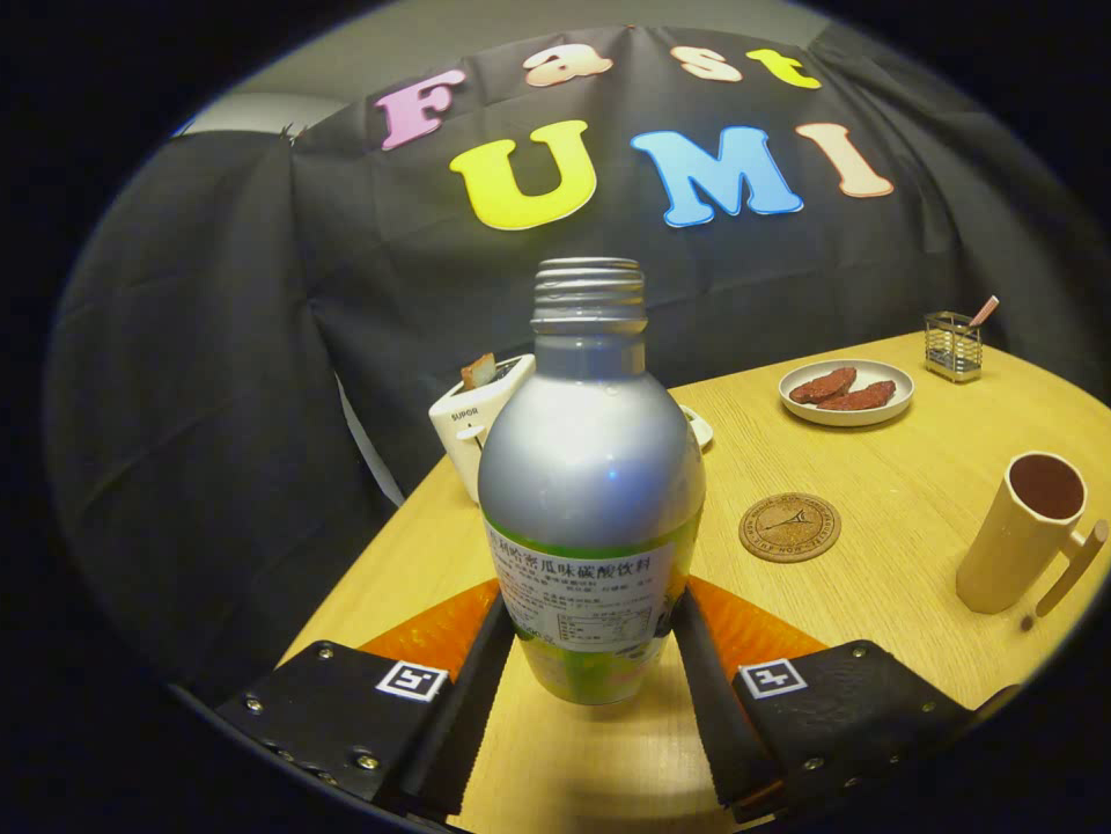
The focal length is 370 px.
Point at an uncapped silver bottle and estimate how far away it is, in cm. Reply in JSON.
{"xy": [590, 485], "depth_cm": 7.9}
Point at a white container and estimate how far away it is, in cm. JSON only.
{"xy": [473, 418], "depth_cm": 42.9}
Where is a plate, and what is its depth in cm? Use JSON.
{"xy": [846, 392], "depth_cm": 49.0}
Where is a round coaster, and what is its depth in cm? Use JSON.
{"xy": [789, 526], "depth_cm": 28.8}
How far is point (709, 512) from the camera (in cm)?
34.7
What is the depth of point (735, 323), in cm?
73.0
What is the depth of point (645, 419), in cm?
8.6
